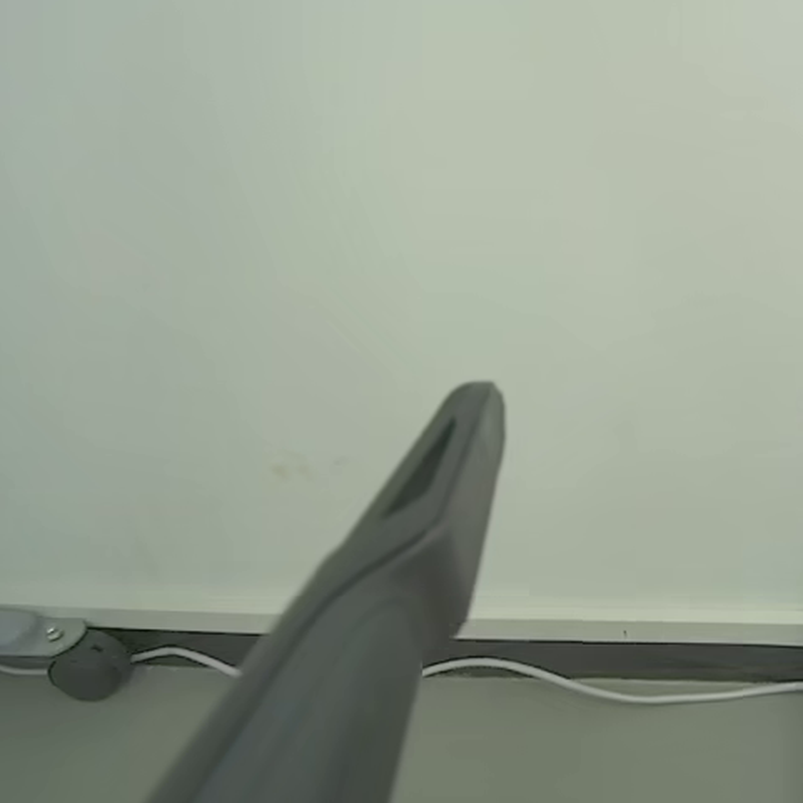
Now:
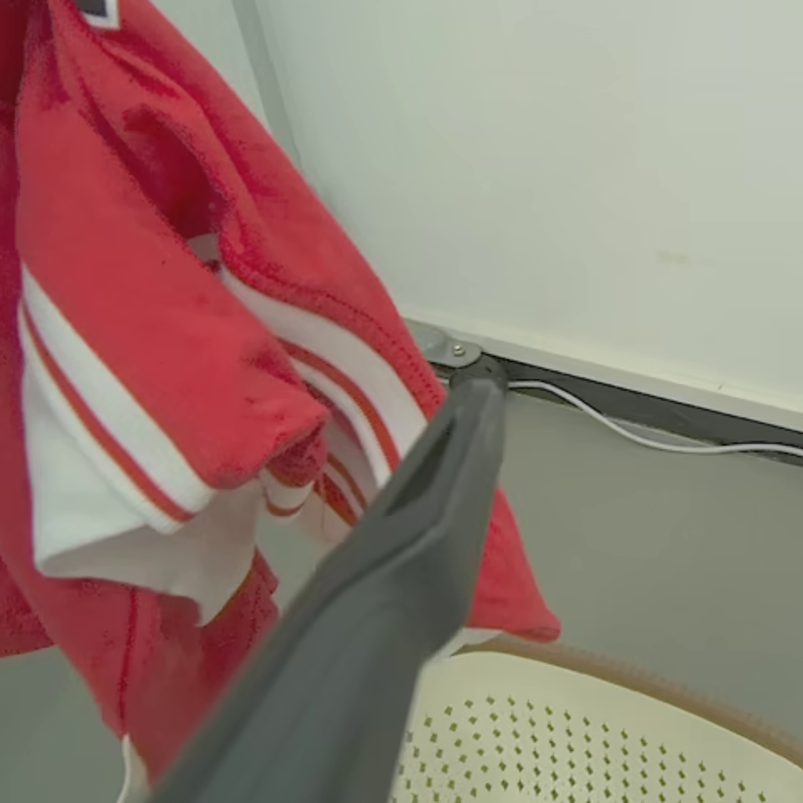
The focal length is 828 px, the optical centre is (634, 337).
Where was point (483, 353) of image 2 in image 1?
[89, 628]
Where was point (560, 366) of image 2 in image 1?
[194, 624]
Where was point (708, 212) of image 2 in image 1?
[309, 416]
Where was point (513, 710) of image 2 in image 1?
out of view
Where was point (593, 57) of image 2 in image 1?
[127, 267]
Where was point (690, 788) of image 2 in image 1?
out of view
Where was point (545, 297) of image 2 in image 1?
[154, 546]
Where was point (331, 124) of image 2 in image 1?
out of view
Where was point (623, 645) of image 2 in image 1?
out of view
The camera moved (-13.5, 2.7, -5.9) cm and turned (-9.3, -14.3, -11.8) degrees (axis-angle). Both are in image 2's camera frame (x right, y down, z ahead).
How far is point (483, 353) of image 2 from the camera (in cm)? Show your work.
Match in image 1: (89, 628)
Lens distortion: too large to triangulate
Depth ≈ 84.2 cm
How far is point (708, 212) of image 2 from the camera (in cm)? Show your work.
Match in image 1: (309, 416)
Lens distortion: small
With the camera's turn undone = (309, 416) rotated by (9.3, 14.3, 11.8) degrees = (534, 237)
Parallax in x = 534 − 708 = -174 px
Pixels from centre = 534 − 634 = -100 px
Depth = (focal length × move right − pixels from centre × move ahead) / parallax = (828 × (-13.5) − (-100) × (-5.9)) / (-174) = (-11178 − 590) / (-174) = -11768 / (-174) = 67.6 cm
